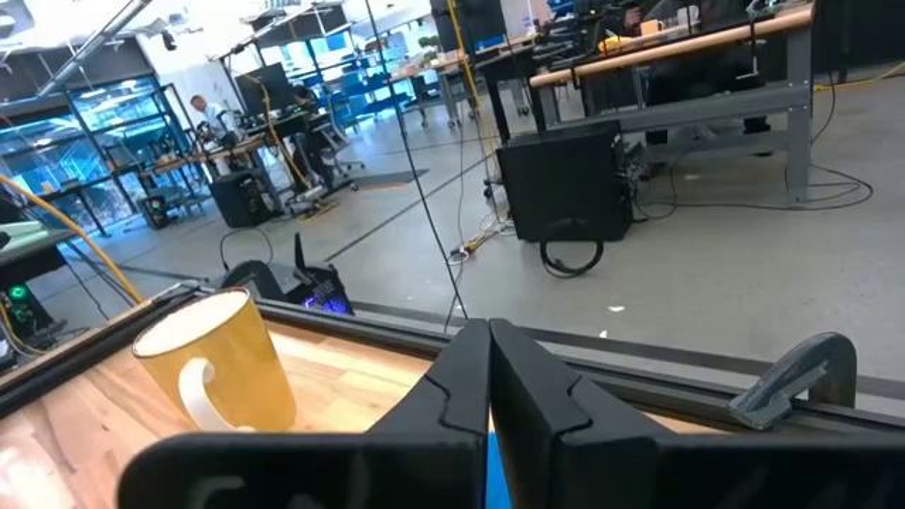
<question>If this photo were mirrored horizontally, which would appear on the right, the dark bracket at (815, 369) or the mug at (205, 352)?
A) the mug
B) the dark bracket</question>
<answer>A</answer>
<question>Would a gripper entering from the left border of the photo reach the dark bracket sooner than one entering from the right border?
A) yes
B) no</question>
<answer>B</answer>
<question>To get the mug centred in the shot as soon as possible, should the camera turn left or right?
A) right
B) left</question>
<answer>B</answer>
